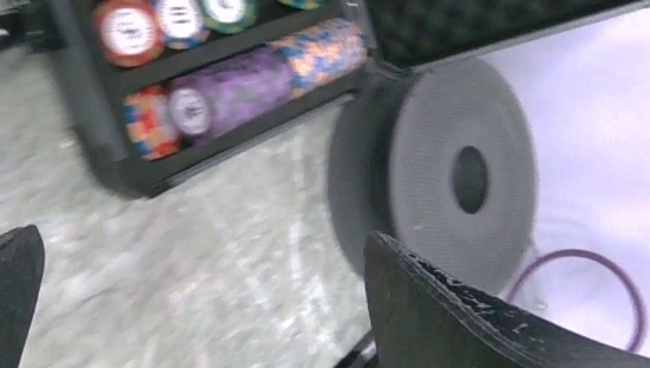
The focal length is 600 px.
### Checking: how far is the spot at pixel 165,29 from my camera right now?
33.7 centimetres

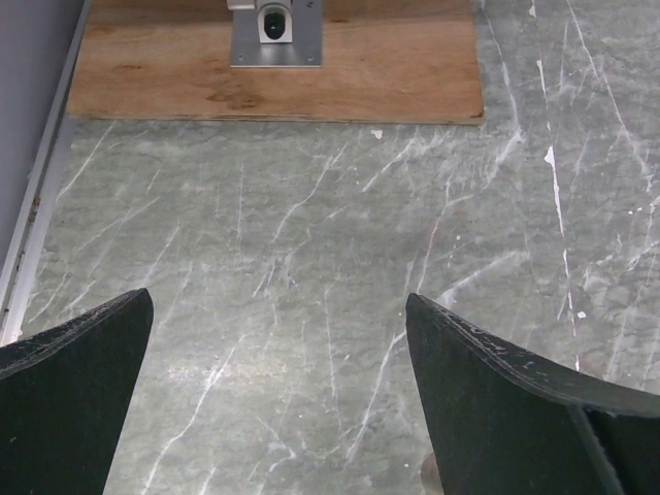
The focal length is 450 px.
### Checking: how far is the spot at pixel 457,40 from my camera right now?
50.4 centimetres

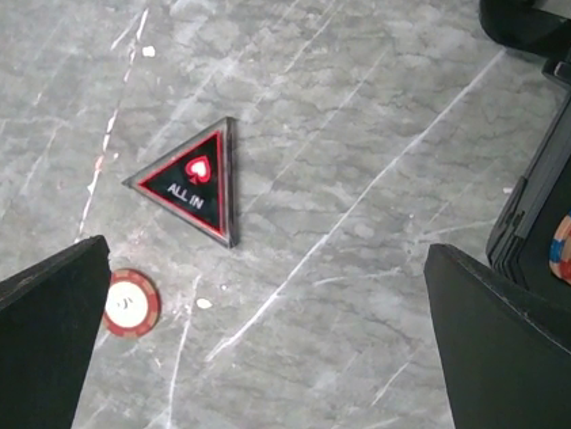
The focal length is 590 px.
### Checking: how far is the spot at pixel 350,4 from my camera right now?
29.3 centimetres

